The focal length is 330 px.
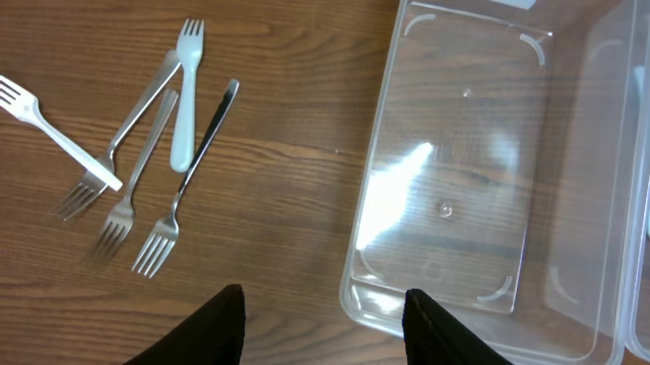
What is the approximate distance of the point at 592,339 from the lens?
0.226 meters

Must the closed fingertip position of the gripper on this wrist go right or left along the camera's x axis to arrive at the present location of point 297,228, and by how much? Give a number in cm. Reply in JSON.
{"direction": "left", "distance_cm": 2.6}

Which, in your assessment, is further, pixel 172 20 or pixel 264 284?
pixel 172 20

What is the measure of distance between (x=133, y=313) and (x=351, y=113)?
0.910 feet

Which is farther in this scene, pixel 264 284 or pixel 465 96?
pixel 465 96

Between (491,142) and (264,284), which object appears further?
(491,142)

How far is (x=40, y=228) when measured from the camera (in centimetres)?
30.7

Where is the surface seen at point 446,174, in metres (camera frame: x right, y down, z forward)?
(0.117, -0.008, 0.320)

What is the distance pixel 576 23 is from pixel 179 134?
0.403 meters

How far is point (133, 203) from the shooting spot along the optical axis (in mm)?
312

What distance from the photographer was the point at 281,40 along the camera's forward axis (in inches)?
13.21

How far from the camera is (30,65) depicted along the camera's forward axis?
1.075 feet

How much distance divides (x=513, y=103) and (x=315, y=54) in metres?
0.206

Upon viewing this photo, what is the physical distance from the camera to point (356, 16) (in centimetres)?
34.0

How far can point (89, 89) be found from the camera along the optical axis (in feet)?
1.067

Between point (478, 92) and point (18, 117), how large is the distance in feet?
1.485

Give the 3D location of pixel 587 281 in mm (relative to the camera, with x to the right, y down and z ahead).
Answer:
(201, 75, 251)

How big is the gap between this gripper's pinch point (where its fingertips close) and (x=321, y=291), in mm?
219

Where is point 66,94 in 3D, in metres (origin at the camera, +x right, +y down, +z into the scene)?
(-0.258, -0.088, 0.324)

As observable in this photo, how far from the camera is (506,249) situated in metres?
0.311

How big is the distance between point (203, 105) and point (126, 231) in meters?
0.140

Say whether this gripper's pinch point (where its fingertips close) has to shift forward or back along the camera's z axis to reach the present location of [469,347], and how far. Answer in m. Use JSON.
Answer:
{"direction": "back", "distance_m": 0.034}

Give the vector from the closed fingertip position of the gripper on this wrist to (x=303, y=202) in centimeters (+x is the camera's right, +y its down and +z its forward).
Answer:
(-2.1, -1.6, 21.9)

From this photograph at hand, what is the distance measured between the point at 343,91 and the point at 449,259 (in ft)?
0.627

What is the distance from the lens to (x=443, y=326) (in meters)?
0.070
